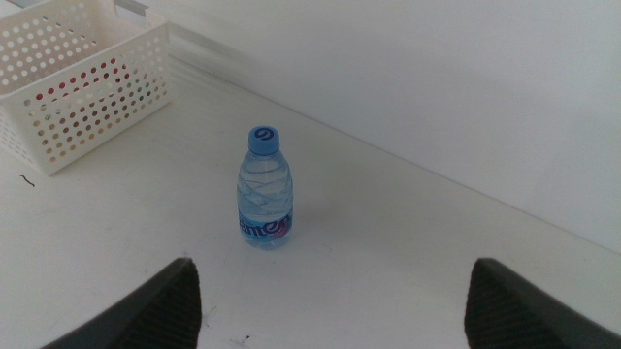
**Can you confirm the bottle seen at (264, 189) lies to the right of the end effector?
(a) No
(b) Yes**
a

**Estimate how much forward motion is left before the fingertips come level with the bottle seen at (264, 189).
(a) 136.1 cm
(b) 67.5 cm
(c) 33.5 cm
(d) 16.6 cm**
c

